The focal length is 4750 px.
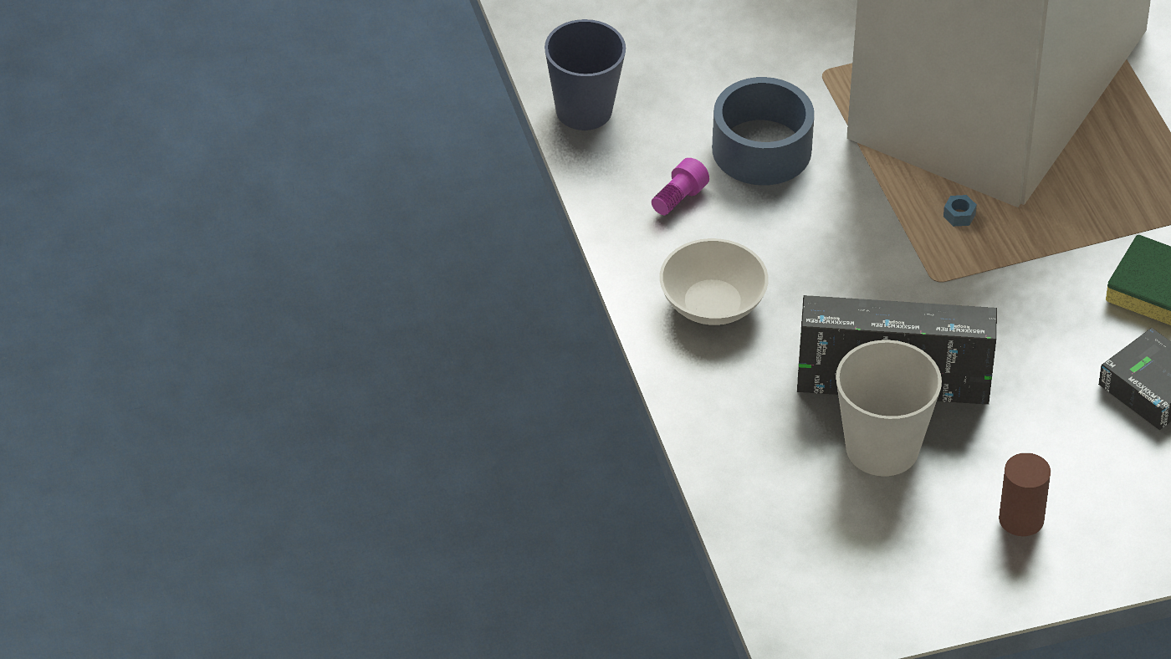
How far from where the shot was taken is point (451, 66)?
5.458 m

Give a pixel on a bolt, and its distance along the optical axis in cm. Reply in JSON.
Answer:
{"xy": [681, 185], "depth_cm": 427.2}

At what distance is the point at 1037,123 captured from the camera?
13.869 feet

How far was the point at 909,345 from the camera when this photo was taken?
159.67 inches

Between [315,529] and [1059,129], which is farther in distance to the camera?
[315,529]

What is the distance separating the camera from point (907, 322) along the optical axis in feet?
13.387

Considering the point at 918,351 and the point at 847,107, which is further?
the point at 847,107

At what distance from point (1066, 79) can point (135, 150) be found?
1.449 metres

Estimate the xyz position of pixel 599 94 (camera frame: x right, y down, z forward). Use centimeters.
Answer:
(1.3, -21.3, 431.2)

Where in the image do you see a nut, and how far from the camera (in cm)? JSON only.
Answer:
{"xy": [959, 205], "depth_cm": 428.5}

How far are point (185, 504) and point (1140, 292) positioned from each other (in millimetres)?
1245

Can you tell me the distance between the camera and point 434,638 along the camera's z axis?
4.893 metres

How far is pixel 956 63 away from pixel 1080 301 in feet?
0.781

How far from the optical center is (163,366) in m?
5.141

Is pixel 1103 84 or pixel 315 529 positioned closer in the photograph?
pixel 1103 84

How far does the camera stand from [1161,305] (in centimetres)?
418.4

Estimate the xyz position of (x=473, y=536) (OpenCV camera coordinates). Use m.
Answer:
(-0.117, 0.217, 4.986)

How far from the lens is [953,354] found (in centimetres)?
408.6

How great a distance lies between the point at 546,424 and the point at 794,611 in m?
1.148
